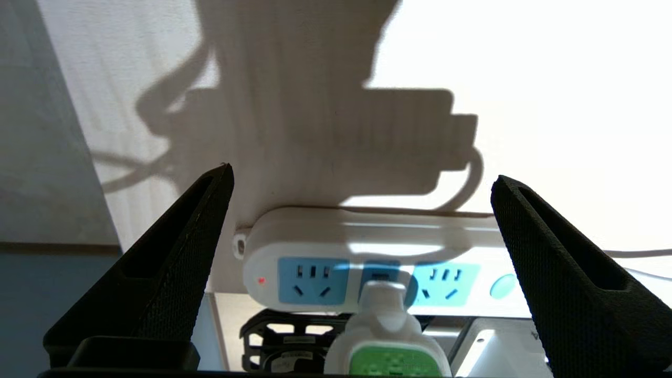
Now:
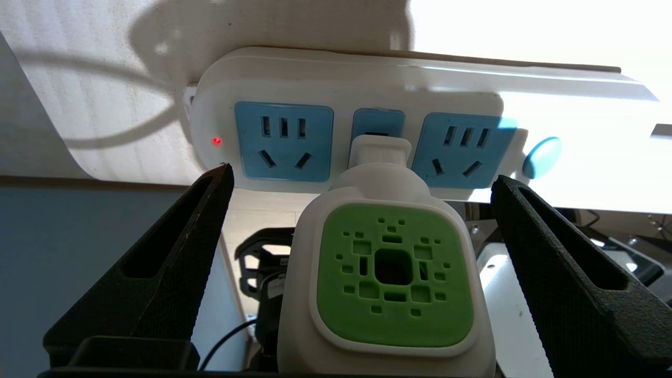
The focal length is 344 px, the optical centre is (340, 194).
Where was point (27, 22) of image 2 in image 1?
[125, 192]
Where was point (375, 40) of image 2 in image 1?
[378, 201]
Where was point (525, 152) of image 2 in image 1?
[490, 283]
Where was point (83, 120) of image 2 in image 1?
hidden
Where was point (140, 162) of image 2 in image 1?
hidden
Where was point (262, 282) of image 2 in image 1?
[265, 360]
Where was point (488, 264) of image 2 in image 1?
[478, 338]
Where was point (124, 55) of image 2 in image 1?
hidden
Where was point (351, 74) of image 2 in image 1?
[362, 236]
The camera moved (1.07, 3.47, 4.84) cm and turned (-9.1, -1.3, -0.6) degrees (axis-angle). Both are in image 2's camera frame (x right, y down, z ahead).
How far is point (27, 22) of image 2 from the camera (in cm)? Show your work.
In image 1: (125, 192)
Lens distortion: small
With the camera's turn undone = (125, 192) rotated by (9.1, 1.3, 0.6) degrees = (133, 135)
Parallax in y = 135 − 22 = 113 px
Pixels from centre = 135 − 194 = -59 px
Depth = (focal length × move down − pixels from centre × move ahead) ÷ parallax = (344 × 3.47 − (-59) × 4.84) ÷ 113 = (1193.68 − (-285.56)) ÷ 113 = 1479.24 ÷ 113 = 13.1 cm
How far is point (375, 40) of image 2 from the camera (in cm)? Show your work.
In image 1: (378, 201)
Lens distortion: small
With the camera's turn undone = (378, 201) rotated by (9.1, 1.3, 0.6) degrees = (387, 146)
Parallax in y = 146 − 40 = 106 px
Pixels from centre = 146 − 194 = -48 px
Depth = (focal length × move down − pixels from centre × move ahead) ÷ parallax = (344 × 3.47 − (-48) × 4.84) ÷ 106 = (1193.68 − (-232.32)) ÷ 106 = 1426 ÷ 106 = 13.5 cm
